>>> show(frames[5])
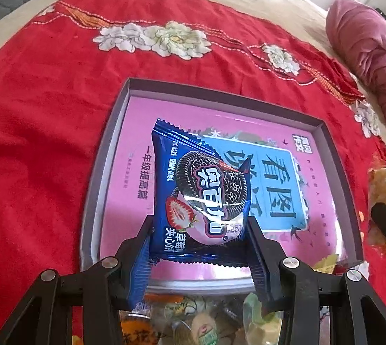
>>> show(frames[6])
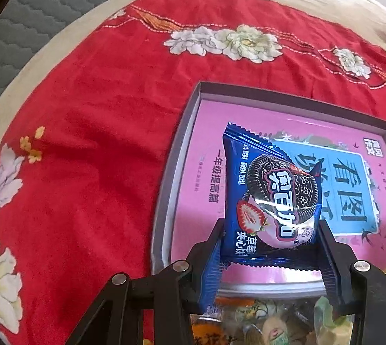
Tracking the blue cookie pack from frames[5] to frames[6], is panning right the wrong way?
no
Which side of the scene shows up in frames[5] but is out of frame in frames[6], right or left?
right
